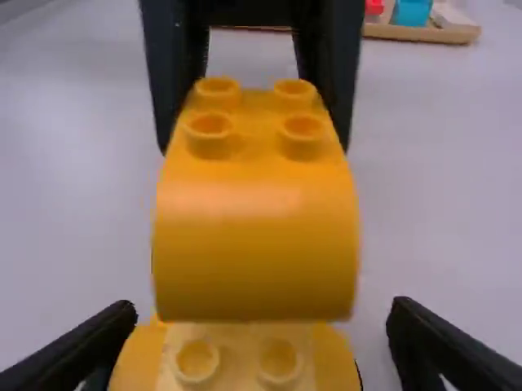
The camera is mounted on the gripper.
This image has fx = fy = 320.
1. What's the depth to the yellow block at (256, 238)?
around 50 mm
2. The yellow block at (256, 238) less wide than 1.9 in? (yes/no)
yes
